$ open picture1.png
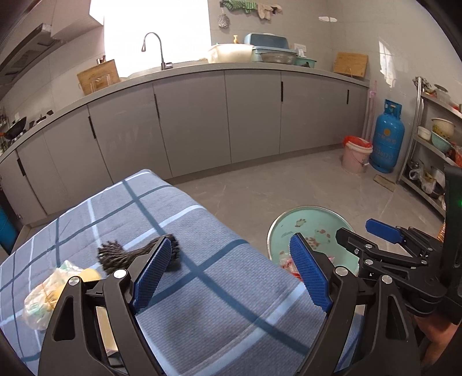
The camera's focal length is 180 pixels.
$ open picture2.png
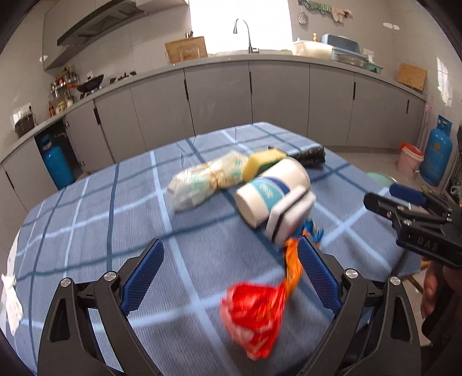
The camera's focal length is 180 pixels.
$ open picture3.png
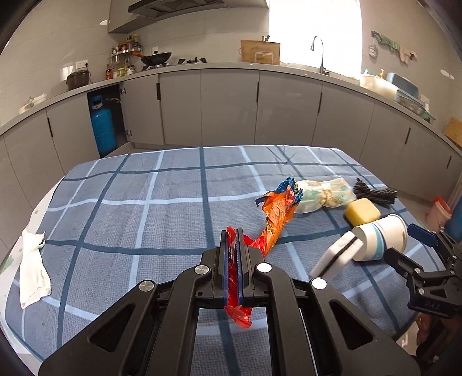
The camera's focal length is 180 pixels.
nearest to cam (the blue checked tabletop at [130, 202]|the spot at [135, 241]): The spot at [135, 241]
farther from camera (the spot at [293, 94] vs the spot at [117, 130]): The spot at [117, 130]
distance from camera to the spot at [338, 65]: 113.4 cm
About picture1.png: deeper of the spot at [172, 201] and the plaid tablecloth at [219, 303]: The spot at [172, 201]
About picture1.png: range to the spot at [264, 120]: 115.9 cm
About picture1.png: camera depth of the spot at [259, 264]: 20.4 cm
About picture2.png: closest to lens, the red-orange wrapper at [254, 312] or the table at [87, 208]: The red-orange wrapper
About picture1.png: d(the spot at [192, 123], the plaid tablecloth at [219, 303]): 102.9 cm
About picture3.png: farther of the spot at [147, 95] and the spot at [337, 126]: The spot at [147, 95]
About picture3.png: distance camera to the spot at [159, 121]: 140.5 cm
